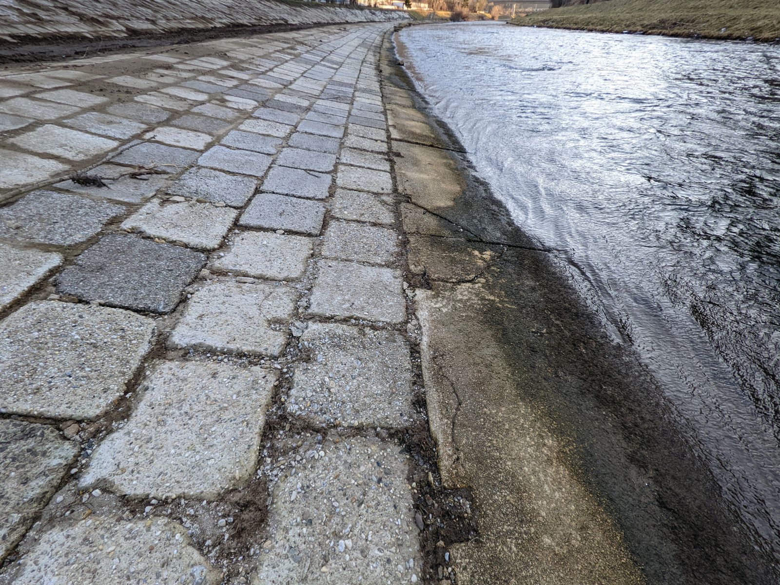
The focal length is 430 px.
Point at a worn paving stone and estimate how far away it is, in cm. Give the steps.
Location: (186, 432)
Opposite edges: (82, 487), (275, 379)
Span in pixels = sqrt((275 - 82)^2 + (487 - 379)^2) = 221 px
Physical span: about 37.0 cm
Distance from the camera = focal length * physical span / span in pixels = 430 * 37.0 / 221 = 72.0 cm
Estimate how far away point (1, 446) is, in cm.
65.1
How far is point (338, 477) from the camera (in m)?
0.706
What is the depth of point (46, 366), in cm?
76.2
